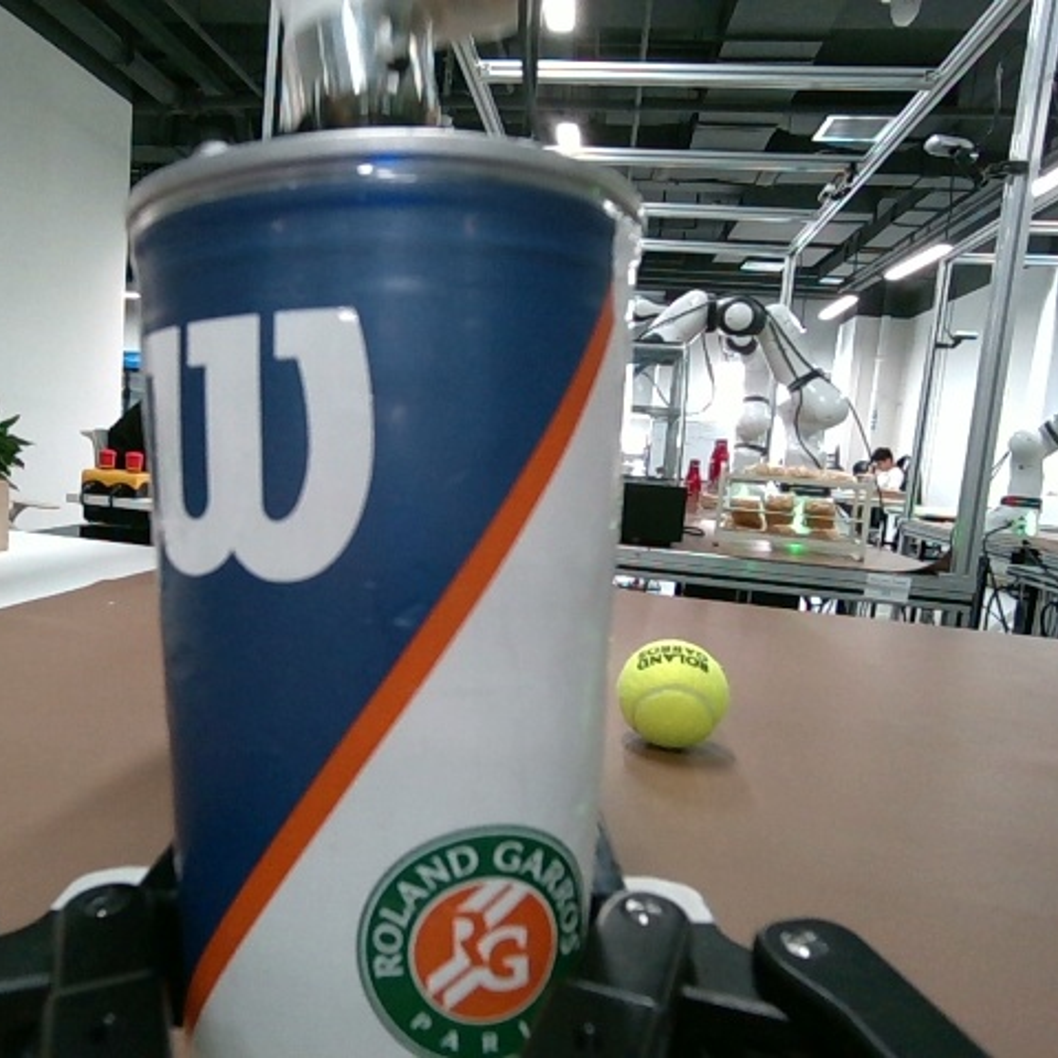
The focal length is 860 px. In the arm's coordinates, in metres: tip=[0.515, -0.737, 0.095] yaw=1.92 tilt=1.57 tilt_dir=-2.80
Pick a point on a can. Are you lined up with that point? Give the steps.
Can: pixel (386, 329)
Going straight down, the gripper lands at: (400, 861)
Offset right in the picture ≈ -0.004 m
Offset up in the picture ≈ -0.067 m (measured parallel to the ground, though from here the point appears above the landing spot)
Picture right, in the arm's axes = (cos(yaw), sin(yaw)) = (cos(1.92), sin(1.92)) = (-0.342, 0.940)
Picture up, in the arm's axes = (-sin(yaw), cos(yaw)) = (-0.940, -0.342)
Move = offset right × picture right + offset up × picture up = -0.004 × (-0.342, 0.940) + (-0.067) × (-0.940, -0.342) = (0.064, 0.019) m
New position = tip + move = (0.515, -0.737) + (0.064, 0.019) = (0.579, -0.718) m
Distance to move = √(0.064² + 0.019²) = 0.067 m
Lined up (within 0.02 m)? 0.067 ≥ 0.02, so no
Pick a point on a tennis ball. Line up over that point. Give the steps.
Tennis ball: pixel (675, 695)
Going straight down, the gripper lands at: (400, 861)
Offset right in the picture ≈ 0.147 m
Offset up in the picture ≈ 0.339 m
Picture right, in the arm's axes = (cos(yaw), sin(yaw)) = (cos(1.92), sin(1.92)) = (-0.342, 0.940)
Picture up, in the arm's axes = (-sin(yaw), cos(yaw)) = (-0.940, -0.342)
Move = offset right × picture right + offset up × picture up = 0.147 × (-0.342, 0.940) + 0.339 × (-0.940, -0.342) = (-0.369, 0.022) m
New position = tip + move = (0.515, -0.737) + (-0.369, 0.022) = (0.146, -0.715) m
Distance to move = √((-0.369)² + 0.022²) = 0.370 m
Lined up before the move (within 0.02 m)? 0.370 ≥ 0.02, so no
